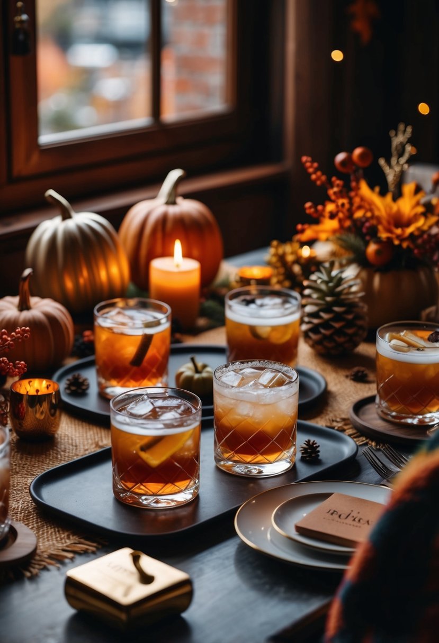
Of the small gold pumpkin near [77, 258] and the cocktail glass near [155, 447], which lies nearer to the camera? the cocktail glass
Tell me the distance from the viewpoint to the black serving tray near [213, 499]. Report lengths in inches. approx. 45.2 in
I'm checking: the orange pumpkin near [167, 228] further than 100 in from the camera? nope
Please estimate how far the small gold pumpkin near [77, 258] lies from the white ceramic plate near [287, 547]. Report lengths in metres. approx. 0.686 m
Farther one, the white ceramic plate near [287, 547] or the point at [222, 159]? the point at [222, 159]
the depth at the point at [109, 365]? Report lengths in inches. approx. 54.5 in
